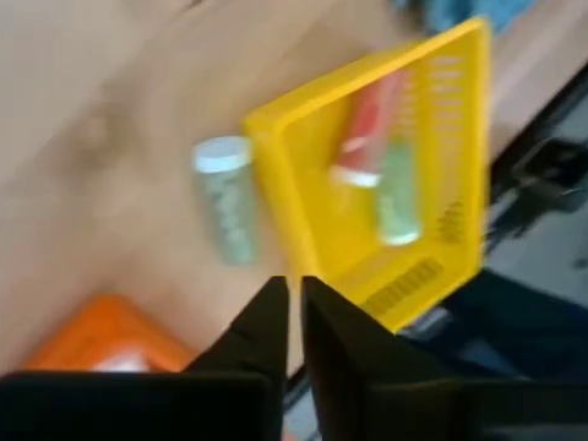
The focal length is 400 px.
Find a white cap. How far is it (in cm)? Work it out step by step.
Pixel: (222, 154)
Edge pixels: (192, 157), (250, 151)
Apparent span = sqrt((250 - 192)**2 + (157 - 151)**2) = 58 px
Physical span ~ 3.0 cm
Depth = focal length * physical span / apparent span = 400 * 3.0 / 58 = 20.7 cm
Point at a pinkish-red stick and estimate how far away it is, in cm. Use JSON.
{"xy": [371, 116], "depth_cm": 22.5}
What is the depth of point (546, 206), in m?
0.304
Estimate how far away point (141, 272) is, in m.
0.223
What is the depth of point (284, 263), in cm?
28.4
